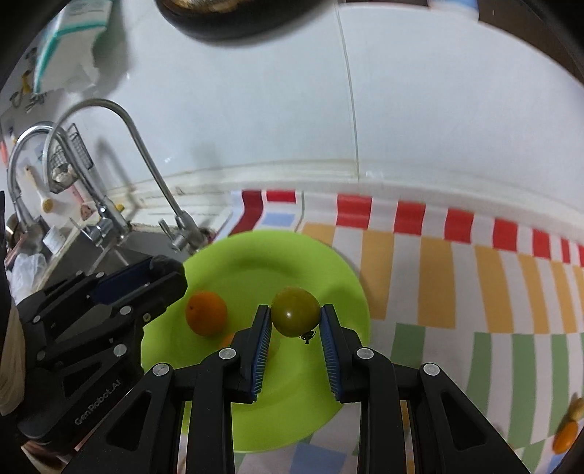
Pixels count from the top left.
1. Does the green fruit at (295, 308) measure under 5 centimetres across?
Yes.
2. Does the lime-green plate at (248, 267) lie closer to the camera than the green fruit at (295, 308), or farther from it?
farther
